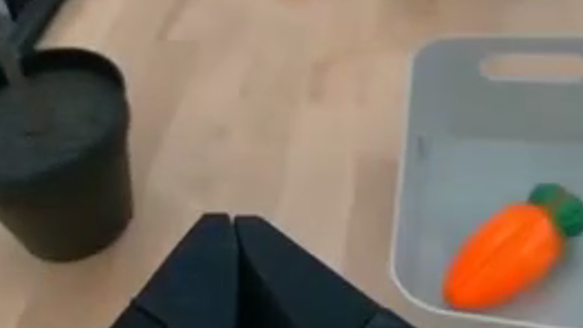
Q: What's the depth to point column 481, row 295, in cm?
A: 39.2 cm.
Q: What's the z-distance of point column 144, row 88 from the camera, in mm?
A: 576 mm.
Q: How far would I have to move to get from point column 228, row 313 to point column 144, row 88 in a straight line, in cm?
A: 51.9 cm.
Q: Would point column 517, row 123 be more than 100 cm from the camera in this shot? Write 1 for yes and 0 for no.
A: 0
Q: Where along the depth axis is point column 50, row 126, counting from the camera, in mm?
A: 420 mm.
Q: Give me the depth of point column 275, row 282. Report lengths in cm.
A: 8.4 cm.
